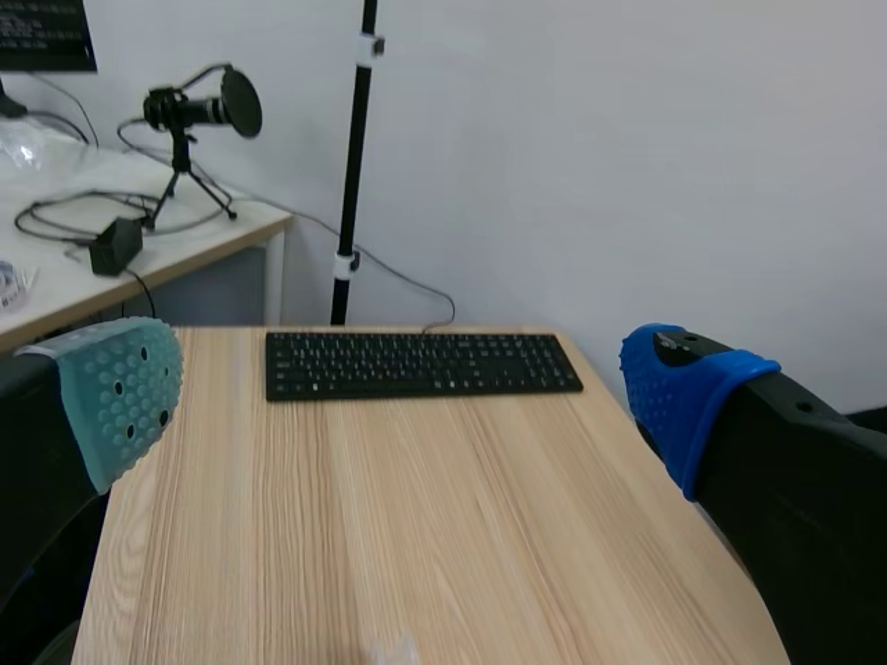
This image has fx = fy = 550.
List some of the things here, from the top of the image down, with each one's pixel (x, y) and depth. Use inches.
1. black microphone: [239, 105], 30.6 in
2. clear plastic bag: [22, 144], 37.1 in
3. black tripod: [182, 164], 33.8 in
4. black cable: [143, 202], 35.8 in
5. black power adapter: [112, 251], 28.2 in
6. clear plastic bag: [15, 283], 25.7 in
7. white desk: [64, 291], 27.2 in
8. black keyboard: [304, 366], 25.7 in

